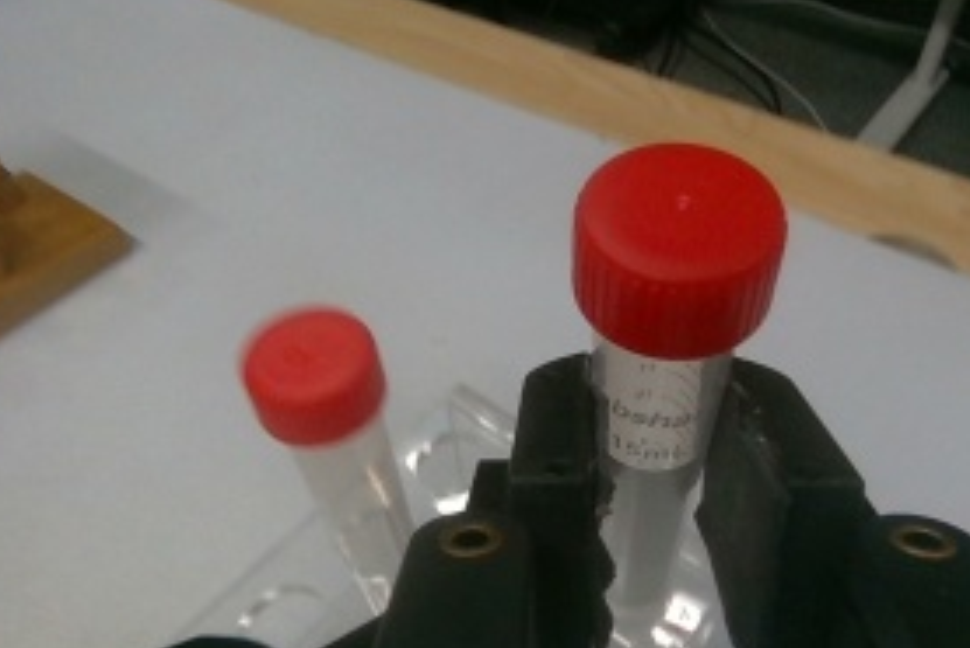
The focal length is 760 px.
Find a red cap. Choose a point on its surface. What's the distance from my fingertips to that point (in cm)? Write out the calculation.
Where the fingertips would meet: pixel (637, 425), depth ≈ 11.2 cm
Red cap: pixel (677, 222), depth ≈ 6.0 cm
Forward = object depth − fingertip depth = 6.0 − 11.2 = -5.2 cm
Right of the fingertips ≈ -0.1 cm
Down from the fingertips ≈ -1.9 cm
Distance = √(forward² + right² + down²) = √((-5.2)² + (-0.1)² + (-1.9)²) = 5.5 cm
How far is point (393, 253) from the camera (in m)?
0.319
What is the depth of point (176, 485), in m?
0.248
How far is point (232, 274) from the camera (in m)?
0.311
